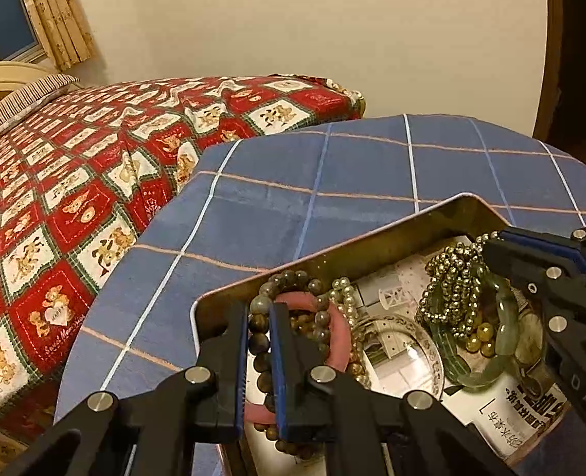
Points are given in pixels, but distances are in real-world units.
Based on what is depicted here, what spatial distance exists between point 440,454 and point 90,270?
0.317 metres

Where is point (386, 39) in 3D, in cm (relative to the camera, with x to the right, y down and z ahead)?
(41.7, -81.8, 109.4)

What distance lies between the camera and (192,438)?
0.066m

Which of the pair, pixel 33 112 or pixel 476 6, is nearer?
pixel 476 6

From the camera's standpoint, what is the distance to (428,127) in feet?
1.127

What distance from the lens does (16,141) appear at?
2.685 feet

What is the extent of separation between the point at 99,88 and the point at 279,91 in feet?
3.528

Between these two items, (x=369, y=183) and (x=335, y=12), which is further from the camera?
(x=335, y=12)

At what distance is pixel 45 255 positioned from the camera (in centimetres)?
27.4

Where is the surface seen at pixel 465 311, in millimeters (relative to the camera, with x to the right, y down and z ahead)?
(99, 42, 158)

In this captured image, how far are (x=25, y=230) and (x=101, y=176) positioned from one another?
13.3 centimetres

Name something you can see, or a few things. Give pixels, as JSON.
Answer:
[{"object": "brown bead bracelet", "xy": [260, 341]}]

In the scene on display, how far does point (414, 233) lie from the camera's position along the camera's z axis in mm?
203

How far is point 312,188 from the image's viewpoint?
287 mm

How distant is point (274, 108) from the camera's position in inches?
17.63

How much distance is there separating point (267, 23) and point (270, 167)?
1.444 meters

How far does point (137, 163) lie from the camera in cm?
36.6

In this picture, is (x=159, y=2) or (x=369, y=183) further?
(x=159, y=2)
